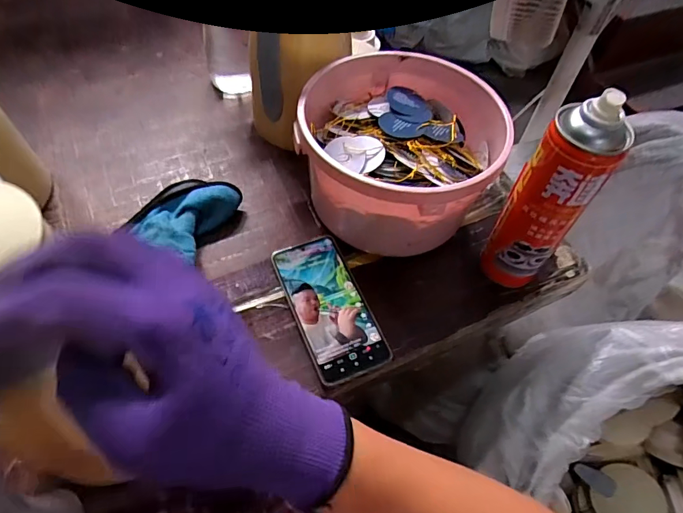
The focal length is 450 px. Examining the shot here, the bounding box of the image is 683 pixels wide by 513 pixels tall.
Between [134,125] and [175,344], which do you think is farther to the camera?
[134,125]

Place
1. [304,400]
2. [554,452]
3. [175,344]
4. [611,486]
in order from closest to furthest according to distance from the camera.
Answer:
1. [175,344]
2. [304,400]
3. [554,452]
4. [611,486]

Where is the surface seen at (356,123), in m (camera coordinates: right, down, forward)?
(0.018, -0.157, 0.529)

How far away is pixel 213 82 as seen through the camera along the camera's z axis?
69.5cm

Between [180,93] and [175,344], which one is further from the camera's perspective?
[180,93]

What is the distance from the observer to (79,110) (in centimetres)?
64.3

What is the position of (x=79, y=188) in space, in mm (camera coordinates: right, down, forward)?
(-326, -84, 556)

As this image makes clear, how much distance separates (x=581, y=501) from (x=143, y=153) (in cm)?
78.7

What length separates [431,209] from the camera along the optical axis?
0.419 metres

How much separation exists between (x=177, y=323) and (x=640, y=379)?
585 millimetres

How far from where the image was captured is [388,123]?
20.00 inches

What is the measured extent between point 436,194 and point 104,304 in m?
0.306

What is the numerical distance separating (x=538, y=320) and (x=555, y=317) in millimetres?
42

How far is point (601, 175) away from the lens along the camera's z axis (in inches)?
15.13

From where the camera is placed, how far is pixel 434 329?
0.485m

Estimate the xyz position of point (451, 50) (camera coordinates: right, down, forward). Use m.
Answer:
(0.541, -1.011, 2.187)

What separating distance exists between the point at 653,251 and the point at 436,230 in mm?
579

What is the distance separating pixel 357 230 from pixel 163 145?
30.4cm

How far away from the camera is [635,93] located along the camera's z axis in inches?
74.51

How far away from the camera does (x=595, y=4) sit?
2.492ft

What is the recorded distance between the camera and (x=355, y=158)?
48.4 cm

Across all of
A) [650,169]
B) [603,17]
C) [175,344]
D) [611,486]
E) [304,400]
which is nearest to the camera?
[175,344]

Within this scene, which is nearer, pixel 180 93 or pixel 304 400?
pixel 304 400
